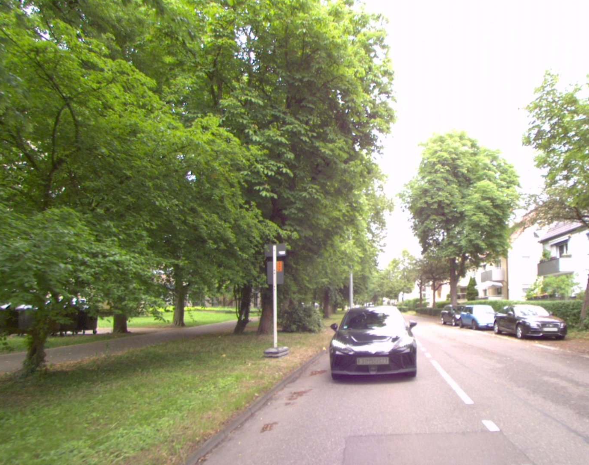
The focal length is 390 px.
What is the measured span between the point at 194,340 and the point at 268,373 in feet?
29.1

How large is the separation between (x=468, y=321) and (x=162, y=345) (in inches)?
620

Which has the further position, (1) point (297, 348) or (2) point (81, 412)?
(1) point (297, 348)

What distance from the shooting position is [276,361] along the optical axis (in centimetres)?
983

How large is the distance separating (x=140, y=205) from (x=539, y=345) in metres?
13.3

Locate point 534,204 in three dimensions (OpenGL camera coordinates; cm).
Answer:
(1031, 132, -1558)

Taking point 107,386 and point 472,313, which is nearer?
point 107,386

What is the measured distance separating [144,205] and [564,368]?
965 cm

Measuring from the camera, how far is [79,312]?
6226 mm

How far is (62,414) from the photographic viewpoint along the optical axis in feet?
19.0

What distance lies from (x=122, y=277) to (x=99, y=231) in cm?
75

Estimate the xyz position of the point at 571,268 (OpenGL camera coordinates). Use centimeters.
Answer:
(2038, -234, -2547)

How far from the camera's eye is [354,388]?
289 inches

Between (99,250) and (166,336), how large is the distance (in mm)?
13639

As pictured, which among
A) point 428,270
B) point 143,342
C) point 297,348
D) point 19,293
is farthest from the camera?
point 428,270

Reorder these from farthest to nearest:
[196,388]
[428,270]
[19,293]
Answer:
[428,270] → [196,388] → [19,293]

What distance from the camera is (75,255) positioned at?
5614mm

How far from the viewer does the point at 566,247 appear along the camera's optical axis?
27.3 metres

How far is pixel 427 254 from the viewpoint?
38843 mm

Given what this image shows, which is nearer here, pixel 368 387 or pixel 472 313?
pixel 368 387

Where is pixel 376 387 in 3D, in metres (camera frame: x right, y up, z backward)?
(1.67, -3.13, -7.42)

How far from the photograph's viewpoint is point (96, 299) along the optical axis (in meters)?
5.56

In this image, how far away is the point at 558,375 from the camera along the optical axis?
23.8ft
